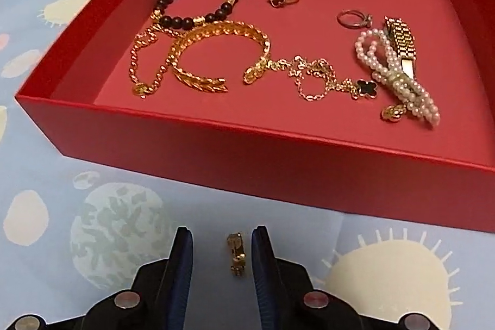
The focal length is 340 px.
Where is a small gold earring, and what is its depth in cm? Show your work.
Pixel: (238, 259)
Edge pixels: (234, 233), (240, 276)
Size in the image = sqrt((240 - 234)^2 + (276 - 233)^2) = 43 px
Actual size ≈ 1.7 cm
Distance = focal length * actual size / size in the image = 340 * 1.7 / 43 = 13.4 cm
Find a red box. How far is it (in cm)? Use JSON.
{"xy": [275, 172], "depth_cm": 11.9}
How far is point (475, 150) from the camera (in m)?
0.137
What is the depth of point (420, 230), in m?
0.123
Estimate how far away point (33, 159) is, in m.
0.168
